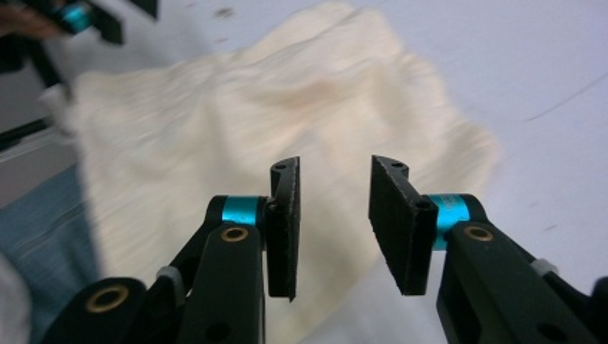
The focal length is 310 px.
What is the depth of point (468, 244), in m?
0.063
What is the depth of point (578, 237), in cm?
16.1
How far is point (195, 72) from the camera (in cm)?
28.7
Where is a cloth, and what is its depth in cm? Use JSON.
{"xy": [237, 122], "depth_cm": 24.1}
